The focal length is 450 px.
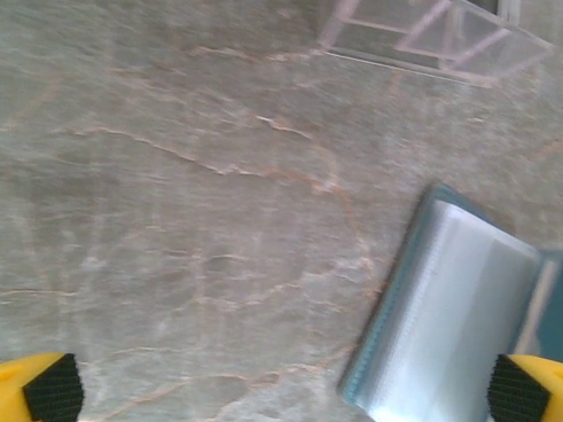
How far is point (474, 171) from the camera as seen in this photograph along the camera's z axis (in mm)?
218

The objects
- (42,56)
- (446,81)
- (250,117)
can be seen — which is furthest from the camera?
(446,81)

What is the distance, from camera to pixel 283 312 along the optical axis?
0.587ft

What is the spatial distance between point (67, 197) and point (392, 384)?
148 millimetres

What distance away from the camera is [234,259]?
169 mm

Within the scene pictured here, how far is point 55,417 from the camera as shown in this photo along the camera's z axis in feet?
0.28

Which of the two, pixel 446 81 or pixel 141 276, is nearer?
pixel 141 276

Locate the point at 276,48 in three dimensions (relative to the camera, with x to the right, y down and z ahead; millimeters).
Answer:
(-2, -62, 172)

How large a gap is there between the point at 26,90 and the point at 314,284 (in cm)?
12.3

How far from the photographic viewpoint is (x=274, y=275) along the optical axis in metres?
0.18

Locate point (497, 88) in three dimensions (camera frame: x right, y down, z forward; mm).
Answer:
(106, -60, 221)

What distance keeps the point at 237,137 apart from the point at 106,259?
0.06 meters

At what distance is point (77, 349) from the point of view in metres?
0.15

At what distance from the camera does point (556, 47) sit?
9.40 inches

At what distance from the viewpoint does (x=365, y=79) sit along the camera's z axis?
0.19m

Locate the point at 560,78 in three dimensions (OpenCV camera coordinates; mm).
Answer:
(150, -71, 241)

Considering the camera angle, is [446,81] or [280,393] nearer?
[280,393]

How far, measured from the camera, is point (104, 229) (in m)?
0.15

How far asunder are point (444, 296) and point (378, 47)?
109 millimetres

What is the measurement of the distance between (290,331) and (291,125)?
0.269 ft

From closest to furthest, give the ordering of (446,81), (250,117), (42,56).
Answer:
(42,56)
(250,117)
(446,81)

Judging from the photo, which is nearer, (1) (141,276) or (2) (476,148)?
(1) (141,276)
